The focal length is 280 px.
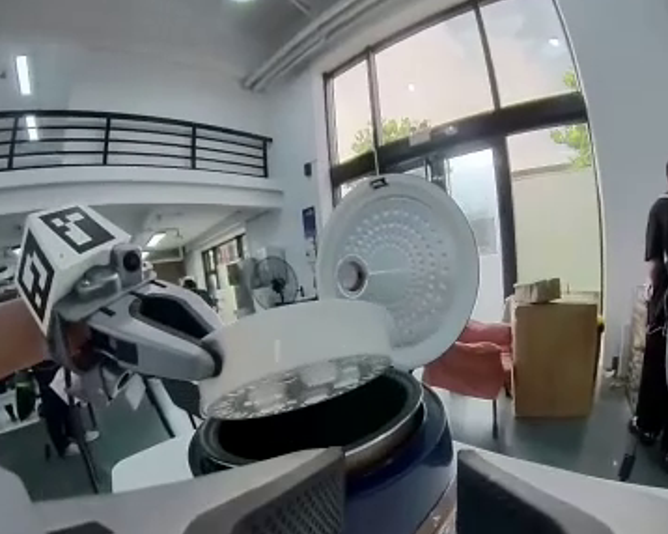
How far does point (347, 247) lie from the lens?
433 millimetres

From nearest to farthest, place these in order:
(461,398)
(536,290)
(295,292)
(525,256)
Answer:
(536,290) → (461,398) → (525,256) → (295,292)

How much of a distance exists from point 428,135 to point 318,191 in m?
1.75

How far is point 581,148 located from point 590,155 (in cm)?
11.9

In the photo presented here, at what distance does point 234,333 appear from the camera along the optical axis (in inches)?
7.73

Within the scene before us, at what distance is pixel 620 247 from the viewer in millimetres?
1635

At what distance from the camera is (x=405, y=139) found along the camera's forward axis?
11.064ft

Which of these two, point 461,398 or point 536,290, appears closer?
point 536,290

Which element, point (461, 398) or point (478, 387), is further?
point (461, 398)

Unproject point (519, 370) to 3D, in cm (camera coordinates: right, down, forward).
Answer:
(114.0, 62.9, 142.4)

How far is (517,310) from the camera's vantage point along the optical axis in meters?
1.45

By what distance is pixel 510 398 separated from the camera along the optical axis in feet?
5.47

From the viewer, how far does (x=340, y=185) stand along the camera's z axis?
13.971ft

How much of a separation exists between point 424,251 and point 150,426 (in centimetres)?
322.9

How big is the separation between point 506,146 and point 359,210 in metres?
3.02

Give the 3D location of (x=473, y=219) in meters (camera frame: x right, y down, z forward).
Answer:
(1.509, -0.571, 2.900)

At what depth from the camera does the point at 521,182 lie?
2488mm

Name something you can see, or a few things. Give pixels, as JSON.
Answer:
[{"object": "inner pot", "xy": [299, 424]}]
